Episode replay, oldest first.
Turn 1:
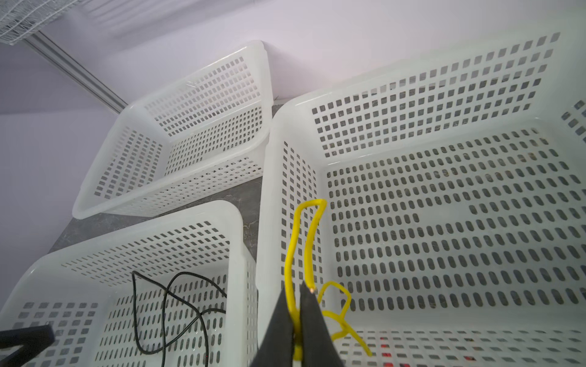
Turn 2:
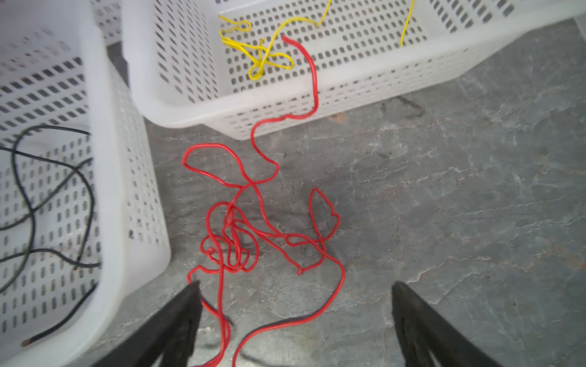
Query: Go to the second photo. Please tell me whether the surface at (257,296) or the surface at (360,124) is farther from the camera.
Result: the surface at (360,124)
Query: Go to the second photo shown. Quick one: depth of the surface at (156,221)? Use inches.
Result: 7.4 in
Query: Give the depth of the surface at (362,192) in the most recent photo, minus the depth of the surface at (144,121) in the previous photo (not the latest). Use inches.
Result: -9.9 in
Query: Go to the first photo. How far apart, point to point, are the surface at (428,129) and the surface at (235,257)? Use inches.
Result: 10.7 in
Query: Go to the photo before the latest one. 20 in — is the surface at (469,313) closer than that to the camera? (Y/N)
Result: Y
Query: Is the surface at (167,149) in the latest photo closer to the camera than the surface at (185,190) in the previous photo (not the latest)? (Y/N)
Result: Y
